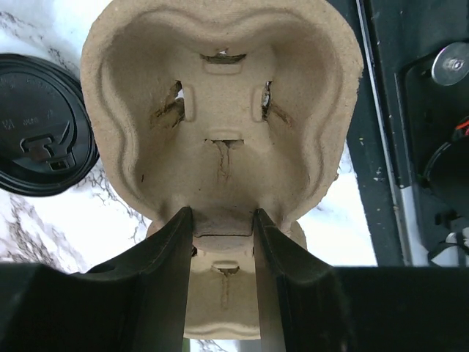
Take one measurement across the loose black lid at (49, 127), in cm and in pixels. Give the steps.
Physical size: about 9.3 cm
Endpoints: (49, 61), (49, 196)
Size in pixels = 196 - 61 = 135 px
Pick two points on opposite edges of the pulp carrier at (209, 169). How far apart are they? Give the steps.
Physical size: about 10.2 cm
Endpoints: (105, 169), (336, 169)
Size in pixels = 336 - 105 = 231 px
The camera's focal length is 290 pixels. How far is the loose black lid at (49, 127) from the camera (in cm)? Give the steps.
Depth = focal length * physical size / size in pixels = 290 * 9.3 / 135 = 20.0 cm
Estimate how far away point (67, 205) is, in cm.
24.9
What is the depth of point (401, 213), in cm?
28.6
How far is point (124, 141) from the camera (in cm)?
12.2
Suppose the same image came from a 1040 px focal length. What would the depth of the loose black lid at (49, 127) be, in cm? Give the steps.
Depth = focal length * physical size / size in pixels = 1040 * 9.3 / 135 = 71.6 cm
